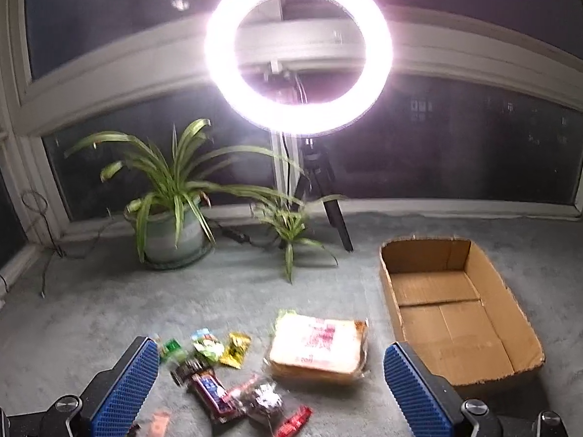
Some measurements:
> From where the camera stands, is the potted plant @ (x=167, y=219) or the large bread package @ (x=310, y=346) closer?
The large bread package.
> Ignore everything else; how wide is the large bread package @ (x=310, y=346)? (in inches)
4.4 in.
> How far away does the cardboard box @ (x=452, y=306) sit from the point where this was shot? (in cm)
38.4 cm.
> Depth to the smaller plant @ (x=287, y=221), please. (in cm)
49.0 cm.
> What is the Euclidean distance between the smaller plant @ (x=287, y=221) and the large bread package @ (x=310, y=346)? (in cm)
22.2 cm.
